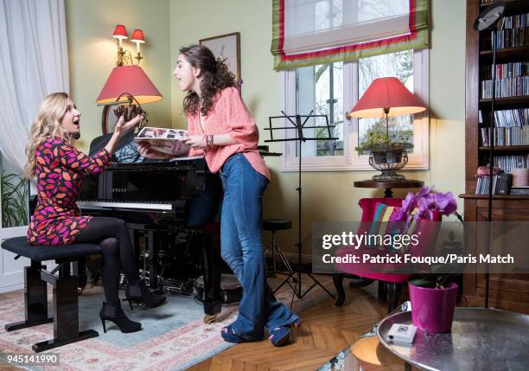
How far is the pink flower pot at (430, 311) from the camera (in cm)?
121.2
